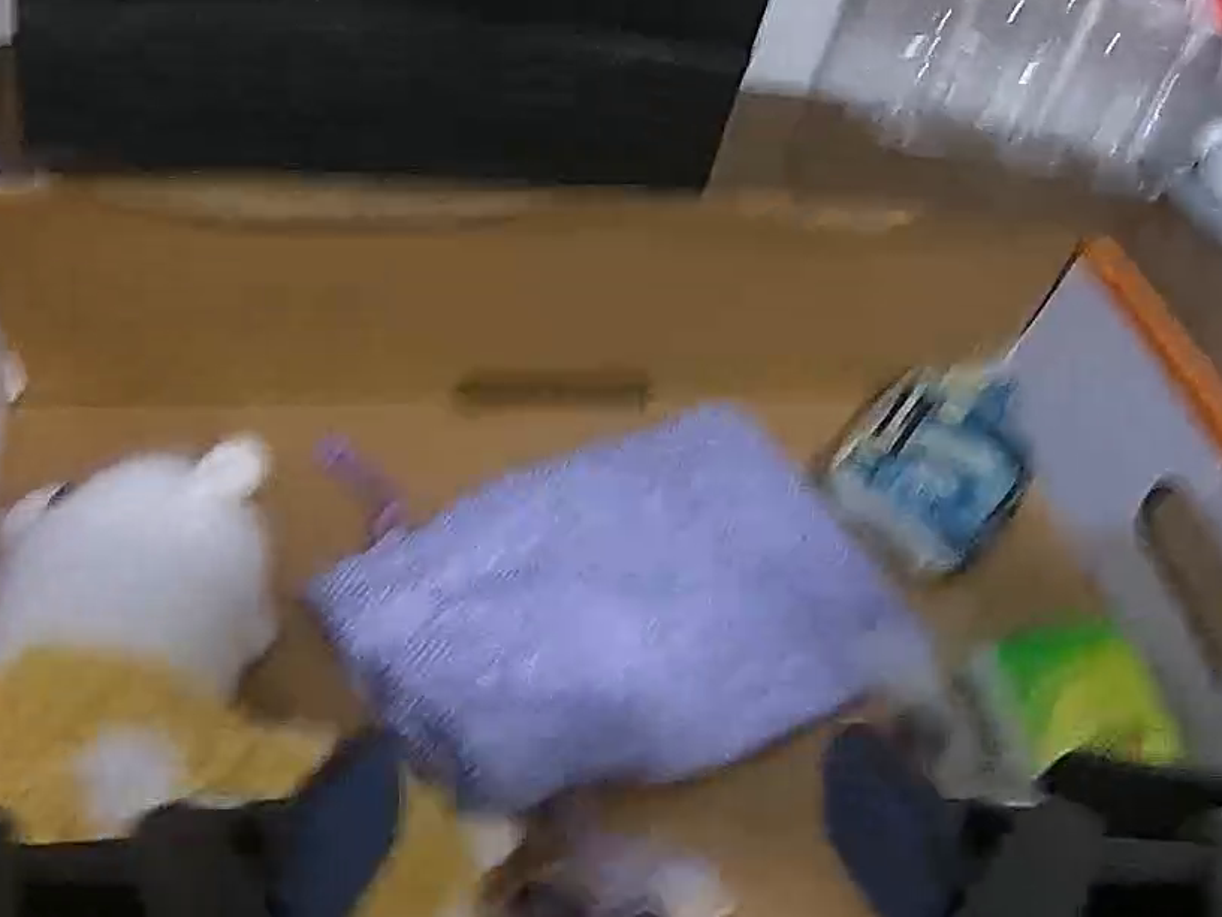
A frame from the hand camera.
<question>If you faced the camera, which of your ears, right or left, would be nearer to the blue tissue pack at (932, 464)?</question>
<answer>left</answer>
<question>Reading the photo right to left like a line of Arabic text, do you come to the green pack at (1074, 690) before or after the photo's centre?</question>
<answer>before</answer>
